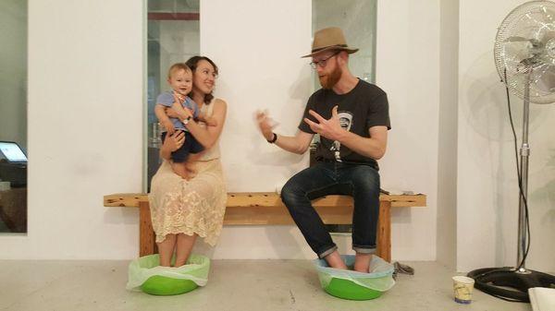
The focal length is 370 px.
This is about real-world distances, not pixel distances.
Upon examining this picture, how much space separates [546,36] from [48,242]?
3.23 meters

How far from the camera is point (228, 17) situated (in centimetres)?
254

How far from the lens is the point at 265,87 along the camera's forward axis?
2568 mm

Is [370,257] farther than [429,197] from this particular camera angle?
No

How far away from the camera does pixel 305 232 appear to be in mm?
1990

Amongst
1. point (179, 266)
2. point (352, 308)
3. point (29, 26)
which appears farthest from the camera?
point (29, 26)

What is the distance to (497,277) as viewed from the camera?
204 centimetres

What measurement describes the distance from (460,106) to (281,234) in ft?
4.67

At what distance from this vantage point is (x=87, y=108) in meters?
2.54

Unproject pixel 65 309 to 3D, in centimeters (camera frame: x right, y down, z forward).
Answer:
(-97, 71, 171)

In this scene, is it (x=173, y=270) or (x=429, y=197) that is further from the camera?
(x=429, y=197)

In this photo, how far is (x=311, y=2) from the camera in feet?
8.36

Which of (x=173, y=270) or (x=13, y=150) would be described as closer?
(x=173, y=270)

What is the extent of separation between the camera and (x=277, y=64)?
2.56 metres

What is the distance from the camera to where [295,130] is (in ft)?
8.43

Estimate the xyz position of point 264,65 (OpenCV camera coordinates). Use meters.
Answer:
(-0.09, -0.62, 2.56)

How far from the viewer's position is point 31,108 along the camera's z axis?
255 cm

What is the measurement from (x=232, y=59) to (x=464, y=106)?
5.03 feet

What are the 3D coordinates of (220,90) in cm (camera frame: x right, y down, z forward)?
(-39, -44, 256)

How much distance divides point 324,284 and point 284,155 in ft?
3.15

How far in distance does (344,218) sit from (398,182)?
0.45 meters

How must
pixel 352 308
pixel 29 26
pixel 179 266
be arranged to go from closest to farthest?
pixel 352 308 → pixel 179 266 → pixel 29 26

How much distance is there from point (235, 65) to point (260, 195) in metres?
0.91
